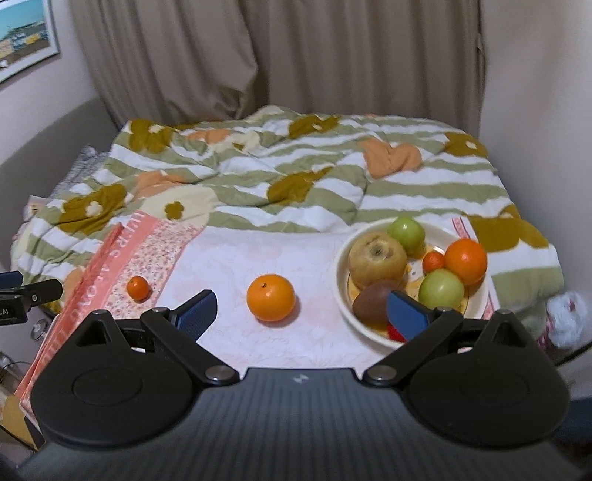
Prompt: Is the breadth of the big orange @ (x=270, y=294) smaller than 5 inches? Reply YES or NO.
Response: YES.

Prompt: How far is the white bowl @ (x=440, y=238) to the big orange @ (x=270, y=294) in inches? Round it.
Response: Approx. 10 inches.

